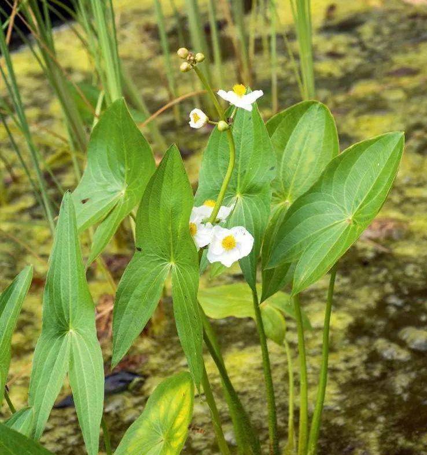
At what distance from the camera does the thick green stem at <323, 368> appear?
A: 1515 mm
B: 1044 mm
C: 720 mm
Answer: B
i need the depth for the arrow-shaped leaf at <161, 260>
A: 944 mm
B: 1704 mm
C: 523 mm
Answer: A
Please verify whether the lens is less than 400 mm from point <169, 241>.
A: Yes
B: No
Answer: B
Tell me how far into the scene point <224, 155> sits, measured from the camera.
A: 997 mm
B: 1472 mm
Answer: A
